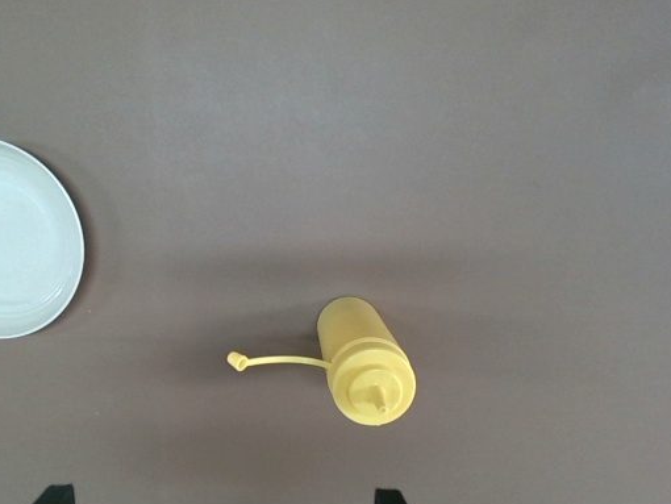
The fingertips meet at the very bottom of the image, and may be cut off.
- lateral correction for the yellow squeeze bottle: right
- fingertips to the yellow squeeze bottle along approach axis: 6.8in
